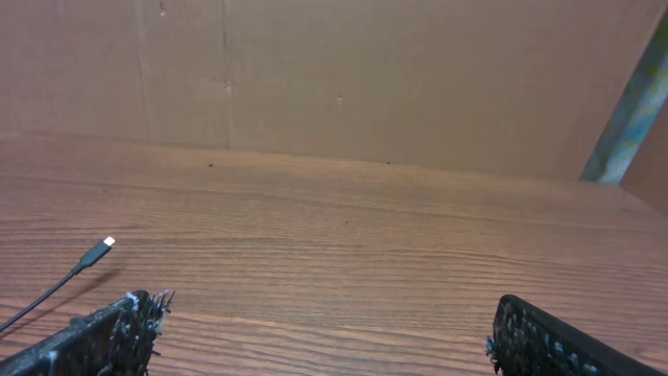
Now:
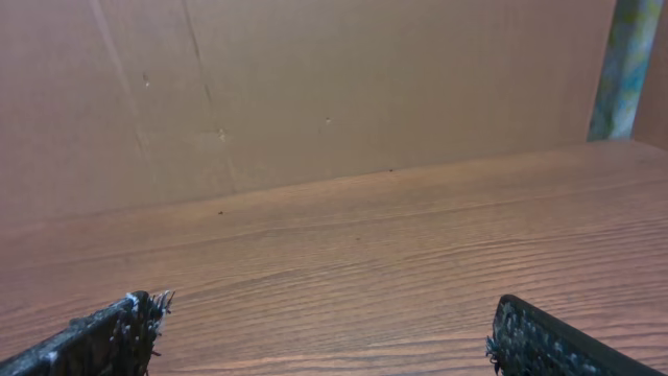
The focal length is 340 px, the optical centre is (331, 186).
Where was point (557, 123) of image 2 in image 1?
[557, 156]
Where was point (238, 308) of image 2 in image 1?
[215, 263]
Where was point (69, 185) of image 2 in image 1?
[55, 100]
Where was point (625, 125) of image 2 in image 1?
[617, 173]
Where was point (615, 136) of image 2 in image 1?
[604, 180]
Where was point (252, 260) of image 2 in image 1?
[236, 219]
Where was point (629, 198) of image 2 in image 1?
[609, 242]
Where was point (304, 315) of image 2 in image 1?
[281, 284]
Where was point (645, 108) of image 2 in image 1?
[640, 161]
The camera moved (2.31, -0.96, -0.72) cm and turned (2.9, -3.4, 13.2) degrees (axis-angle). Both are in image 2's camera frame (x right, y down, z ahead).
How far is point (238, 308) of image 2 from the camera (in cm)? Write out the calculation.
In image 1: (215, 263)
Lens distortion: small
Corrected for the turn = (215, 263) rotated by (-2.9, 3.4, -13.2) degrees = (258, 302)
Shift in x = 258 - 238 = 20 px
Pixels from centre = 258 - 331 = -73 px
Depth = (focal length * move right - pixels from centre * move ahead) / shift = (340 * 2.31 - (-73) * (-0.72)) / 20 = (785.4 - 52.56) / 20 = 732.84 / 20 = 36.6 cm
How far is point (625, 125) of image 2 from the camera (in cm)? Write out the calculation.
In image 1: (617, 173)
Lens distortion: small
Corrected for the turn = (617, 173) rotated by (-2.9, 3.4, -13.2) degrees = (642, 119)
Shift in x = 642 - 625 = 17 px
Pixels from centre = 642 - 331 = 311 px
Depth = (focal length * move right - pixels from centre * move ahead) / shift = (340 * 2.31 - 311 * (-0.72)) / 17 = (785.4 - (-223.92)) / 17 = 1009.32 / 17 = 59.4 cm
